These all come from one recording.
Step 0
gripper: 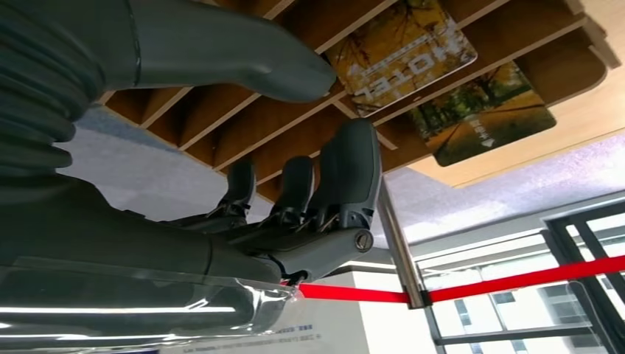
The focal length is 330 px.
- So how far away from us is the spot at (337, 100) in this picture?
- 17.5 centimeters
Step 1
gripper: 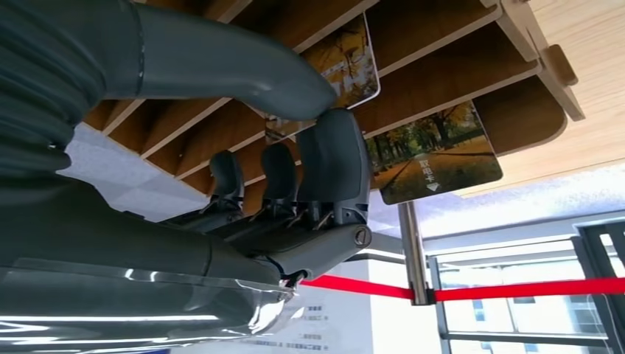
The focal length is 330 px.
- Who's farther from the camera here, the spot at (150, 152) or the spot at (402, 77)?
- The spot at (150, 152)
